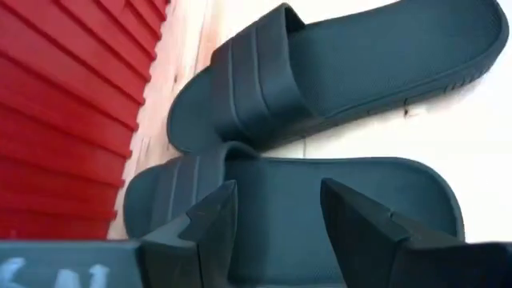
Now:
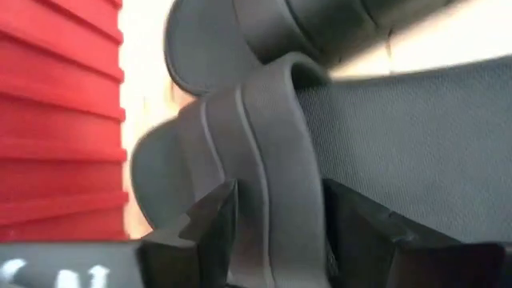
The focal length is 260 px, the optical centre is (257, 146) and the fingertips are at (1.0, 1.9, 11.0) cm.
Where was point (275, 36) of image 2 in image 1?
[229, 128]
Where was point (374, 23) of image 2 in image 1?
[285, 130]
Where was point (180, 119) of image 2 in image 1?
[164, 167]
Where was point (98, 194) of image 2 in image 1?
[96, 209]
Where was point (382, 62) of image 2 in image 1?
[299, 152]
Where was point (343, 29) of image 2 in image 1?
[267, 130]
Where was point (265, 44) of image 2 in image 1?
[224, 131]
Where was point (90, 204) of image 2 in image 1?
[88, 213]
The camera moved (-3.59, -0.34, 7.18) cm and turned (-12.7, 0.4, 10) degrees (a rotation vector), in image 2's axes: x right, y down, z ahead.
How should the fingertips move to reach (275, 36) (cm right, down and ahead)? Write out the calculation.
Same point in image 1: (229, 128)
Lens distortion: small
Without the rotation = (229, 128) rotated by (12.7, -0.4, -10) degrees = (218, 74)
Shift in x = 218 - 275 = -57 px
Pixels from centre = 218 - 257 = -39 px
Depth = (focal length · move right - pixels from centre · move ahead) / shift = (260 · (-3.59) - (-39) · 7.18) / (-57) = (-933.4 - (-280.02)) / (-57) = -653.38 / (-57) = 11.5 cm
Right of the camera = (x - centre x) · depth / focal length = (275 - 257) · 11.5 / 260 = 0.8 cm
Down from the camera = (y - centre y) · depth / focal length = (36 - 146) · 11.5 / 260 = -4.9 cm
Offset = (right, down, depth) - fingertips = (0.8, -4.9, 11.5) - (1.0, 1.9, 11.0) = (-0.2, -6.8, 0.5) cm
If I closed now, would that point be between the fingertips? no
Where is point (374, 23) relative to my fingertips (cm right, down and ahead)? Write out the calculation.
Same point in image 1: (285, 130)
Lens distortion: small
Without the rotation = (285, 130) rotated by (12.7, -0.4, -10) degrees = (276, 66)
Shift in x = 276 - 374 = -98 px
Pixels from centre = 276 - 257 = 19 px
Depth = (focal length · move right - pixels from centre · move ahead) / shift = (260 · (-3.59) - 19 · 7.18) / (-98) = (-933.4 - 136.42) / (-98) = -1069.82 / (-98) = 10.9 cm
Right of the camera = (x - centre x) · depth / focal length = (374 - 257) · 10.9 / 260 = 4.9 cm
Down from the camera = (y - centre y) · depth / focal length = (23 - 146) · 10.9 / 260 = -5.2 cm
Offset = (right, down, depth) - fingertips = (4.9, -5.2, 10.9) - (1.0, 1.9, 11.0) = (3.9, -7.1, -0.1) cm
If I closed now, would that point be between the fingertips? no
